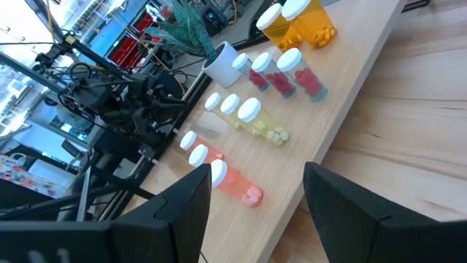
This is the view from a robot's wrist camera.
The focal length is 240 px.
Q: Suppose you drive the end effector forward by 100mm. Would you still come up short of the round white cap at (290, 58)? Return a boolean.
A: True
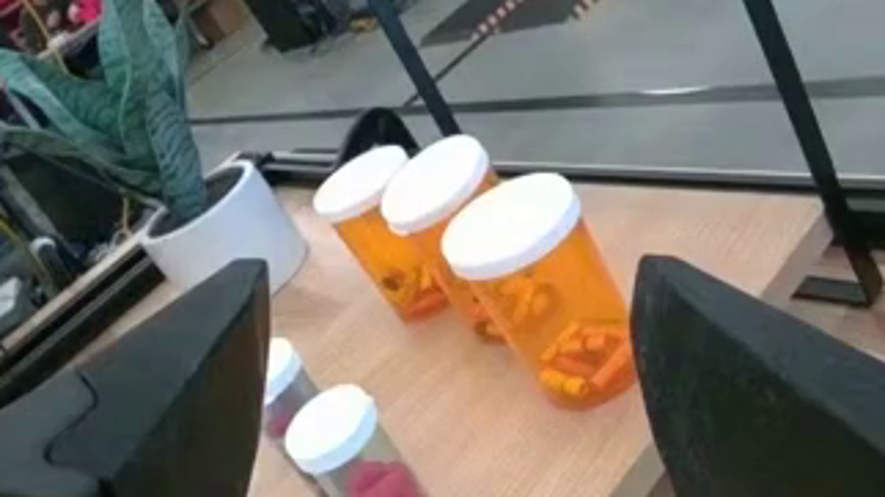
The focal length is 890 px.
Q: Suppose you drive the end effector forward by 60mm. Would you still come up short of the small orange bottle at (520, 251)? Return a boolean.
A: True
